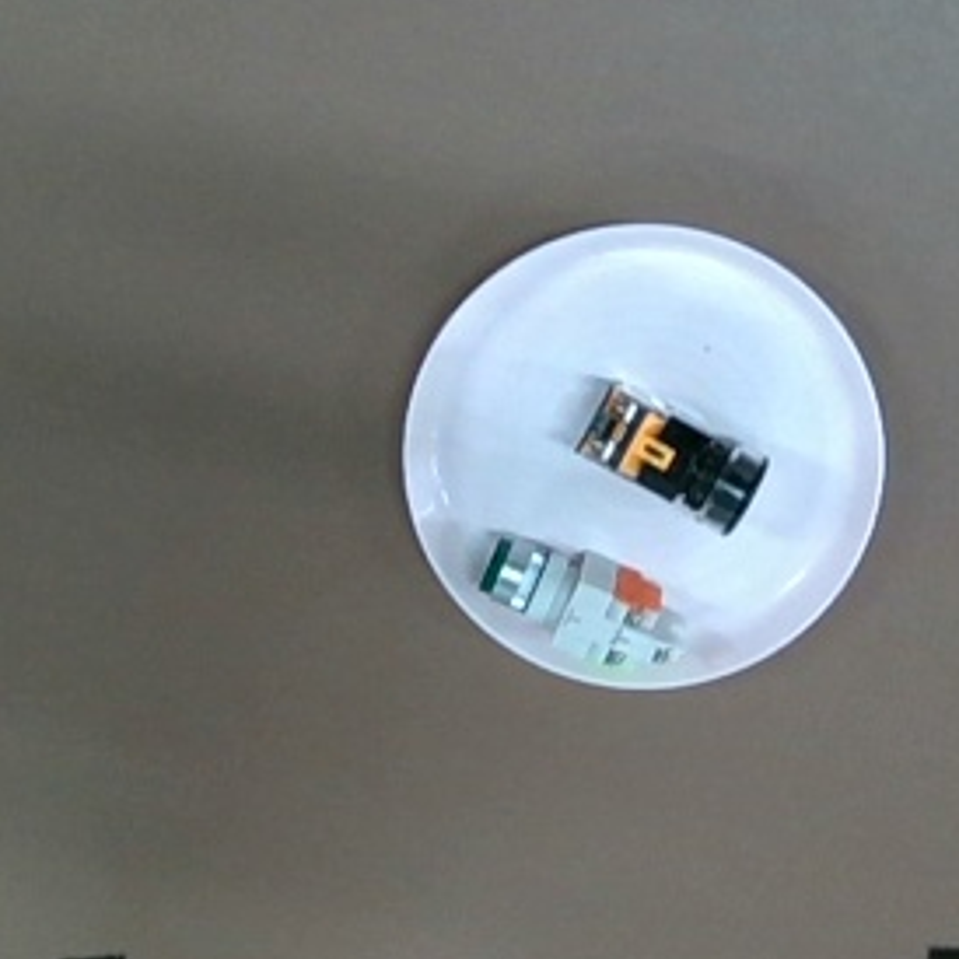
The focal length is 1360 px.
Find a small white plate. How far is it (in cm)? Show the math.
Position in the image: (673, 313)
Endpoints: (404, 456), (883, 456)
Size in the image = 883 - 404 = 479 px
True size ≈ 18.6 cm
Depth = focal length · true size / size in the image = 1360 · 18.6 / 479 = 52.8 cm
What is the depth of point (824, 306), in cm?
50.0
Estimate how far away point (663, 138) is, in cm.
50.3
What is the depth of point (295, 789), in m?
0.583
